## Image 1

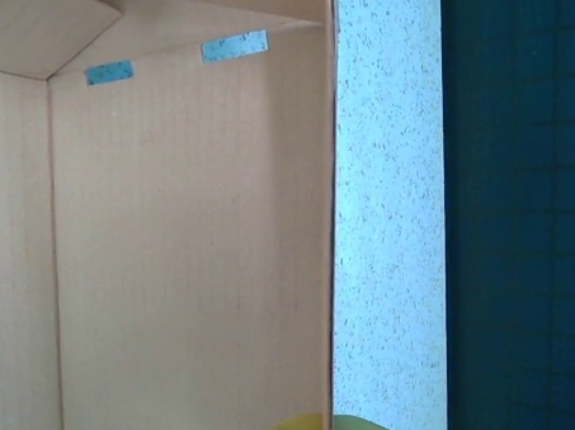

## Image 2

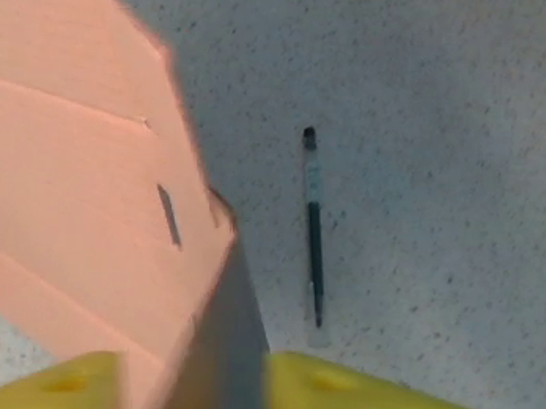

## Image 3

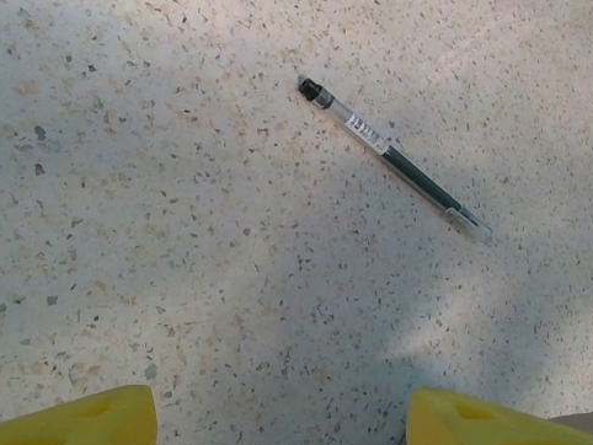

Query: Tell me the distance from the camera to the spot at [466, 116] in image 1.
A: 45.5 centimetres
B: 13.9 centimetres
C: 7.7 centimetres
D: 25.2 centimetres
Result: A
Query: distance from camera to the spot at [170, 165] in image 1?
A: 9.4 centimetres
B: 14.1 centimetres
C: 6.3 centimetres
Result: B
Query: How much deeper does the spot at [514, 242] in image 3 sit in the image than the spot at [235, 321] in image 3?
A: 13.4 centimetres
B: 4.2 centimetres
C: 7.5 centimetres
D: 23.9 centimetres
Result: A
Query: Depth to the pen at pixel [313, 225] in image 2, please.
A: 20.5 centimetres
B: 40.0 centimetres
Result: B
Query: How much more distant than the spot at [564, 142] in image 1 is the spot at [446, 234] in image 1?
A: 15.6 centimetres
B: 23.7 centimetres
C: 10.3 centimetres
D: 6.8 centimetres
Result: D
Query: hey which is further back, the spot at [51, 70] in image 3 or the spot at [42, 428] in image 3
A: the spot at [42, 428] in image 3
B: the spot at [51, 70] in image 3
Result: B
